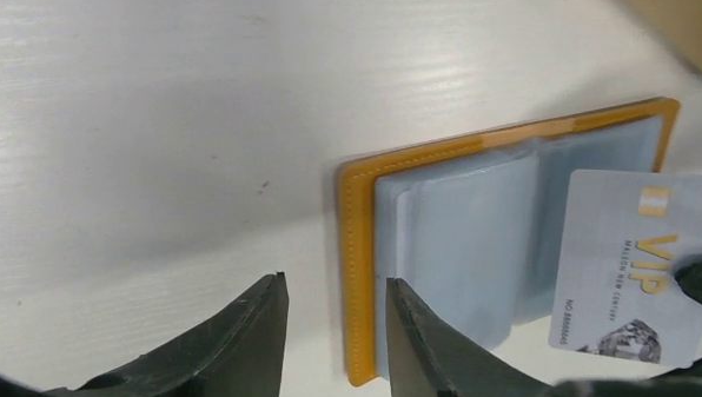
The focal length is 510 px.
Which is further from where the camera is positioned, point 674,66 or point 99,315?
point 674,66

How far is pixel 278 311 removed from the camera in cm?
13.1

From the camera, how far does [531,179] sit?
0.196 m

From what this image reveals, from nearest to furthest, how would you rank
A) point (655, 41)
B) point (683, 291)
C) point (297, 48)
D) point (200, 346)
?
point (200, 346), point (297, 48), point (683, 291), point (655, 41)

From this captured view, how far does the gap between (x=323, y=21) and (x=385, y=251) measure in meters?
0.081

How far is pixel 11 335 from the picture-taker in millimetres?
152

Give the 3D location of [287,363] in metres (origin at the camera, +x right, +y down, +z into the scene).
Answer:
(-0.026, 0.067, 0.204)

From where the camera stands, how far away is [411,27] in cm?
16.2

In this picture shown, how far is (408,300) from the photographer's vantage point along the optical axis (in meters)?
0.116

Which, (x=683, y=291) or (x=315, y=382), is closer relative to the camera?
(x=683, y=291)

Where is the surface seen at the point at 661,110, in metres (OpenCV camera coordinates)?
(0.133, -0.038, 0.218)

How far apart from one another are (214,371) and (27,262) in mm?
99

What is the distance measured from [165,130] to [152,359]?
7.9cm

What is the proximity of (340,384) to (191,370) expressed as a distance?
6.18 inches

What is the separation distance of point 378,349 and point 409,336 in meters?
0.120

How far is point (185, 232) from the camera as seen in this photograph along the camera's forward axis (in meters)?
0.161

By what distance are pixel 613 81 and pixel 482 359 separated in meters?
0.166

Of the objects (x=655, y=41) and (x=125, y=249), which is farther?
(x=655, y=41)

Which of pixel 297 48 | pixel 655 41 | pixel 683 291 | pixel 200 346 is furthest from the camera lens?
pixel 655 41

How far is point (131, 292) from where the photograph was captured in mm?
162

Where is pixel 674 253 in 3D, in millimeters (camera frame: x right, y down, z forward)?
(113, 19, 175)

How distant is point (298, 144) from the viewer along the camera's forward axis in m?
0.163

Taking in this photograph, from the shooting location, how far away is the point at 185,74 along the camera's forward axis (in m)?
0.141
